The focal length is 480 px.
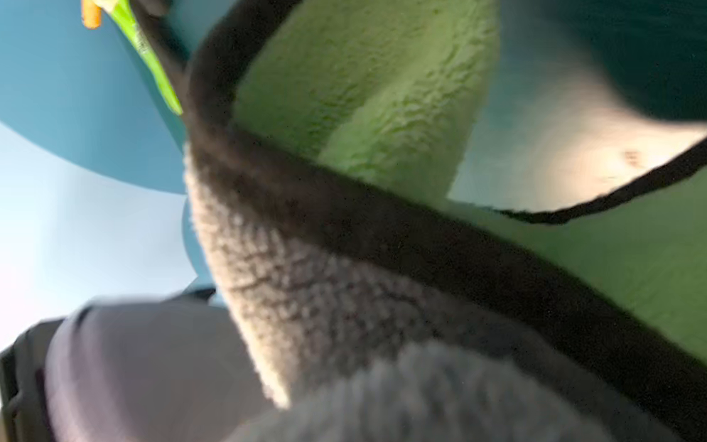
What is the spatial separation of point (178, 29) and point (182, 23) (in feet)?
0.056

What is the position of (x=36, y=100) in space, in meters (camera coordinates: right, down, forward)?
(-0.428, -0.153, 0.630)

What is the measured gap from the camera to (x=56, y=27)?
61.9 cm

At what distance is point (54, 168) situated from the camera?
662mm

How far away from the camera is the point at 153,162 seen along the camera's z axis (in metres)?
0.730

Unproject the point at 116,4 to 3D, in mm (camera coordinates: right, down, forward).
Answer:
(-251, -214, 487)

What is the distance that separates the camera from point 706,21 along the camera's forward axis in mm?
127

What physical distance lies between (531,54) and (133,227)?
702mm

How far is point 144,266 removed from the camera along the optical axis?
30.33 inches

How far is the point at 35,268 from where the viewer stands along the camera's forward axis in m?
0.684

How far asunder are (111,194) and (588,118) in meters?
0.703

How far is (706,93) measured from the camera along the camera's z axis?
0.136m

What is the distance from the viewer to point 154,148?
2.382 feet

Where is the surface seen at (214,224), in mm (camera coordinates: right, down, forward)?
(-19, 0, 67)

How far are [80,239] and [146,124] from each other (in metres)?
0.186

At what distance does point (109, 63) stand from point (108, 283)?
1.028 feet

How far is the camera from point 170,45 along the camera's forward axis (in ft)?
1.466
